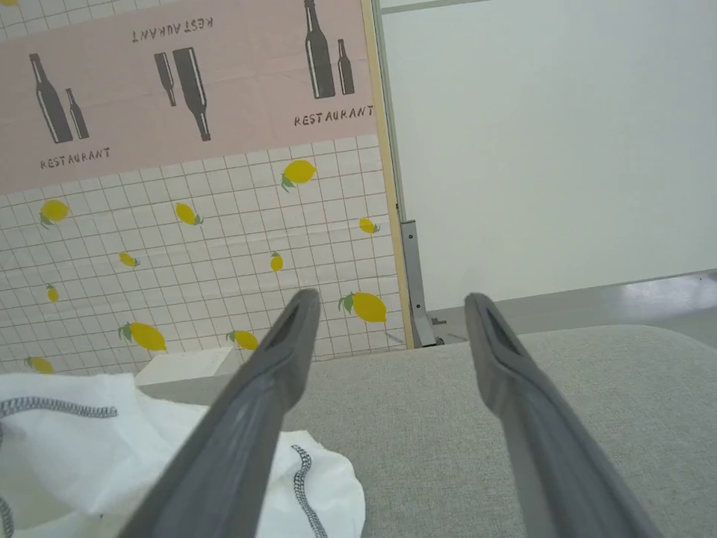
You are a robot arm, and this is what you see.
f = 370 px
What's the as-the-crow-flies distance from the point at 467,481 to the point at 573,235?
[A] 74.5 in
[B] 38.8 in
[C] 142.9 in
[B] 38.8 in
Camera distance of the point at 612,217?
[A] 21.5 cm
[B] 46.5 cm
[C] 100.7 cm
[C] 100.7 cm
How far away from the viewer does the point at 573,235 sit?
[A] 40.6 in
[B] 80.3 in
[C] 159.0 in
[A] 40.6 in
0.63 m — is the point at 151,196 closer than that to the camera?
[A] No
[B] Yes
[A] No
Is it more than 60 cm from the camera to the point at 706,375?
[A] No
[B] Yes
[A] No
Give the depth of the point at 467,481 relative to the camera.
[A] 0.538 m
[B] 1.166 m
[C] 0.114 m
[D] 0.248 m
[D] 0.248 m
